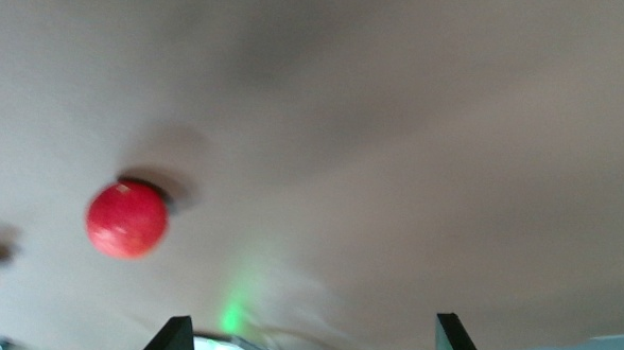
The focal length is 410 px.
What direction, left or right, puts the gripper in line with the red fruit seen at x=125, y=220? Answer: left
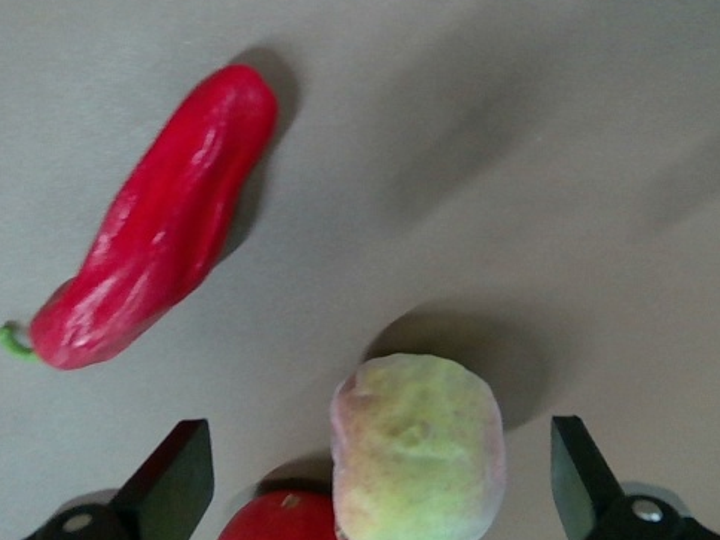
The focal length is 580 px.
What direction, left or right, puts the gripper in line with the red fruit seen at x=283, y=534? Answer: left
